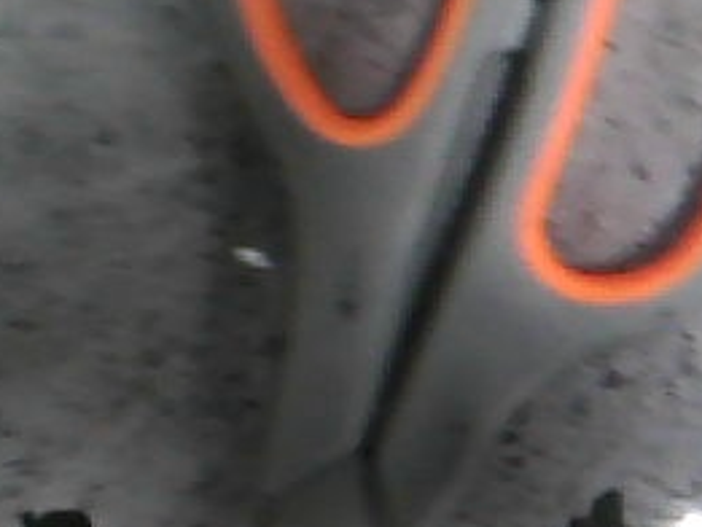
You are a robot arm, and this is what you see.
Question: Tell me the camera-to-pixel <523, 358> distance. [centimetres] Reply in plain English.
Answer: In this image, the depth of pixel <523, 358> is roughly 15.9 cm.

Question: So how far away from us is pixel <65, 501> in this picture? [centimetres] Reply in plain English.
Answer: Seen from the camera, pixel <65, 501> lies at a depth of 17.9 cm.

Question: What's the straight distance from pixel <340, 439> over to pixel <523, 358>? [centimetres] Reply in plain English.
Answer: A string stretched from pixel <340, 439> to pixel <523, 358> would measure 2.5 cm.

